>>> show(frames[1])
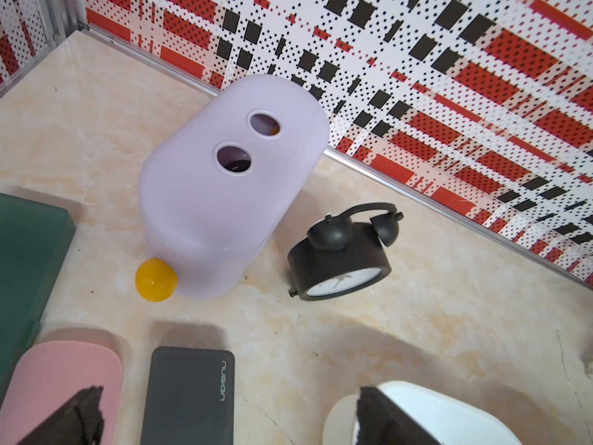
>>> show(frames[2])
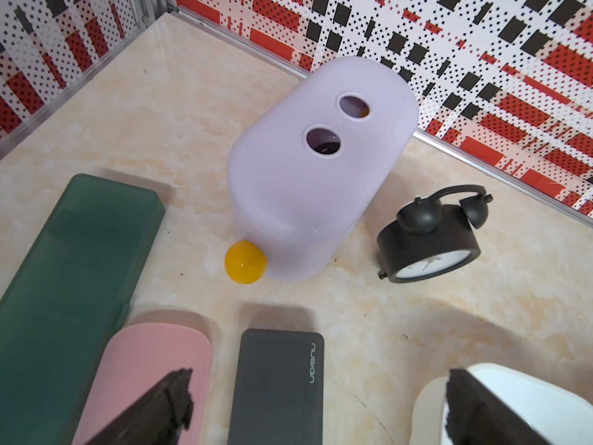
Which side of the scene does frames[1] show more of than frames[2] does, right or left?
right
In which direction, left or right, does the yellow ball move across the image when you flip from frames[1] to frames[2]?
right
